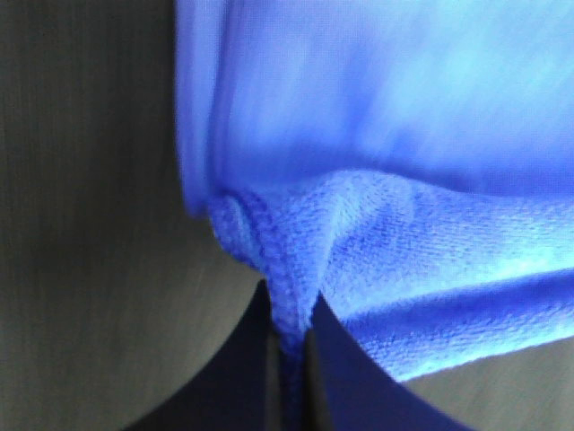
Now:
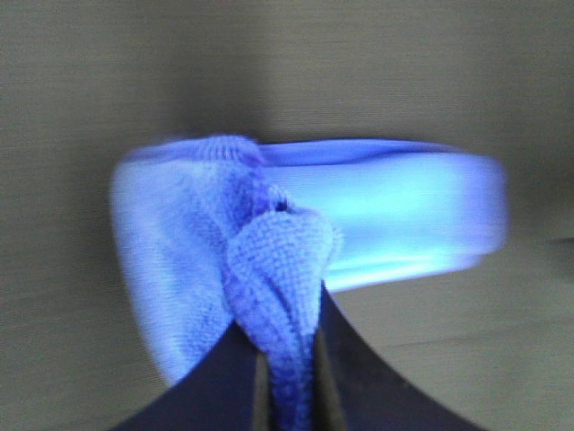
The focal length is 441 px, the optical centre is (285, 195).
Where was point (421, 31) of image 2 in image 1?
out of view
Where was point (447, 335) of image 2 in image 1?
out of view
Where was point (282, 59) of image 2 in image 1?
out of view
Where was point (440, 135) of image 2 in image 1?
out of view
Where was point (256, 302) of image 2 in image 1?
moved
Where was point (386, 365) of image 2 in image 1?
on the gripper
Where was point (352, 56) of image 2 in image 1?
out of view
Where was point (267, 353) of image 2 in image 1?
on the gripper
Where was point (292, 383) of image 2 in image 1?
moved
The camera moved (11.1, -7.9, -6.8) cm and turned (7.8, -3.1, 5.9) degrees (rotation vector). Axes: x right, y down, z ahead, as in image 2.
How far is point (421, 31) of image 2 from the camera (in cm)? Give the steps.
Same point in image 1: out of view, so can't triangulate
Depth ≈ 31.4 cm
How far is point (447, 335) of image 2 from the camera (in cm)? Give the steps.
Same point in image 1: out of view, so can't triangulate
Depth ≈ 33.0 cm
